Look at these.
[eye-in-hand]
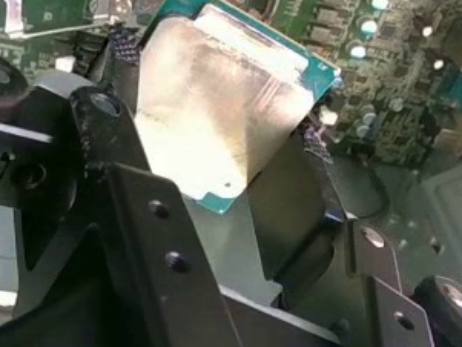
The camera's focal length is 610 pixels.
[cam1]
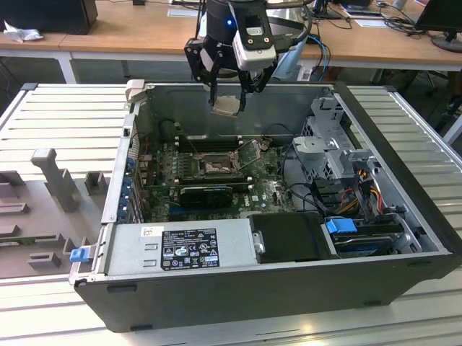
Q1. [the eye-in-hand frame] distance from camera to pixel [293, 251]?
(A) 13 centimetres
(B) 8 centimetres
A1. A

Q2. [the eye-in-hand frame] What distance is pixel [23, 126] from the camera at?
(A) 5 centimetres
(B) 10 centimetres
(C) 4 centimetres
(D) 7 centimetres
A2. B

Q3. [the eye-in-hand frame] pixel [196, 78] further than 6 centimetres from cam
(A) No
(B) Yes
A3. B

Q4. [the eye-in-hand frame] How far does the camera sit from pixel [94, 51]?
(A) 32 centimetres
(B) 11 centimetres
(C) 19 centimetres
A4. A

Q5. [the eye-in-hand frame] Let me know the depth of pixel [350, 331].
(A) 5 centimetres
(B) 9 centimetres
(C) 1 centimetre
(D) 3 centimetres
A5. B

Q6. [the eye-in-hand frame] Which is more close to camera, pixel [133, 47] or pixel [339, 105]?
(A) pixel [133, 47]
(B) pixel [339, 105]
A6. A

